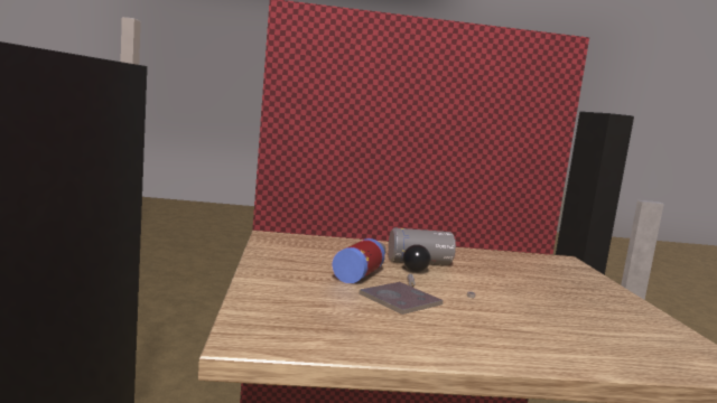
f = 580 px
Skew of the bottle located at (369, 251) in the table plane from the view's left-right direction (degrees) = 67°
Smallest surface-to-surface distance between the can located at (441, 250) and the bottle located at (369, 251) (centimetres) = 2 cm
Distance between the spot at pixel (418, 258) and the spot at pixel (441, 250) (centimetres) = 8 cm
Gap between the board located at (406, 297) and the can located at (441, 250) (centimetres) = 12 cm
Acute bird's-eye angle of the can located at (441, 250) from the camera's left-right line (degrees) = 8°
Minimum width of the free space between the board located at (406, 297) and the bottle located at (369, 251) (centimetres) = 3 cm
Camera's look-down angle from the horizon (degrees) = 10°
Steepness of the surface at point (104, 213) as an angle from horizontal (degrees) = 90°
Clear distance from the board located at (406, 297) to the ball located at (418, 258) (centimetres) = 8 cm
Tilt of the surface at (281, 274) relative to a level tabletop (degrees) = 0°
